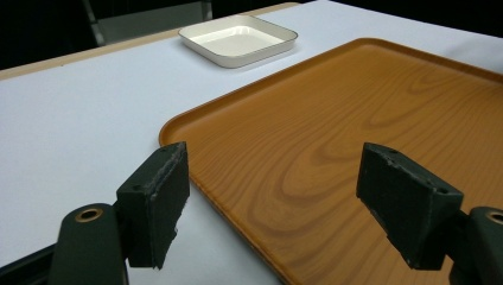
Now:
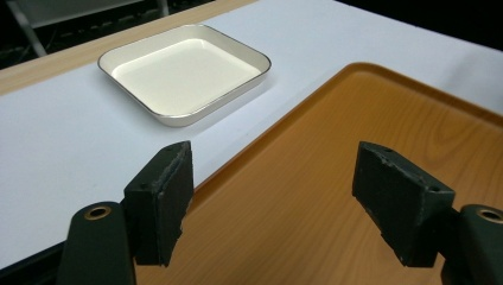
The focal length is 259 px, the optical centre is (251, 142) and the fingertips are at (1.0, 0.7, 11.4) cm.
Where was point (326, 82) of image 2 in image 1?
[338, 46]
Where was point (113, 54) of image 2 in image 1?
[187, 29]
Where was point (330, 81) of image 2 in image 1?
[341, 46]
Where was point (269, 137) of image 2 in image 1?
[292, 71]
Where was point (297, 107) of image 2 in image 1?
[314, 57]
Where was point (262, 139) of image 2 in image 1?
[287, 71]
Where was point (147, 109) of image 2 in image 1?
[212, 55]
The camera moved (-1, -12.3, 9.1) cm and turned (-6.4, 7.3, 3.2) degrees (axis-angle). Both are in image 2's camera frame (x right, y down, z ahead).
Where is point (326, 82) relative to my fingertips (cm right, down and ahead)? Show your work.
Match in image 1: (338, 46)
Lens distortion: small
Corrected for the turn = (338, 46) rotated by (6.4, -7.3, -3.2) degrees = (300, 11)
Shift in y = 11 - 82 = -71 px
Pixels from centre = 11 - 142 = -131 px
Depth = (focal length * move down - pixels from centre * move ahead) / shift = (259 * (-12.3) - (-131) * 9.1) / (-71) = (-3185.7 - (-1192.1)) / (-71) = -1993.6 / (-71) = 28.1 cm
Right of the camera = (x - centre x) * depth / focal length = (326 - 251) * 28.1 / 259 = 8.1 cm
Down from the camera = (y - centre y) * depth / focal length = (82 - 142) * 28.1 / 259 = -6.5 cm
From the fingertips = (right, down, depth) - fingertips = (8.1, -6.5, 28.1) - (1.0, 0.7, 11.4) = (7.1, -7.2, 16.7) cm
If I closed now, would that point be between the fingertips? no
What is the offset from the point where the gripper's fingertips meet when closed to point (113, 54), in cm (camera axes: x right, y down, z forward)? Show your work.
Match in image 1: (187, 29)
Lens distortion: small
Corrected for the turn = (187, 29) rotated by (6.4, -7.3, -3.2) degrees = (138, -8)
Shift in y = -8 - 54 = -62 px
Pixels from centre = -8 - 142 = -150 px
Depth = (focal length * move down - pixels from centre * move ahead) / shift = (259 * (-12.3) - (-150) * 9.1) / (-62) = (-3185.7 - (-1365)) / (-62) = -1820.7 / (-62) = 29.4 cm
Right of the camera ≈ -15.9 cm
Down from the camera ≈ -10.2 cm
From the fingertips = (right, down, depth) - fingertips = (-15.9, -10.2, 29.4) - (1.0, 0.7, 11.4) = (-16.9, -10.9, 18.0) cm
If I closed now, would that point be between the fingertips? no
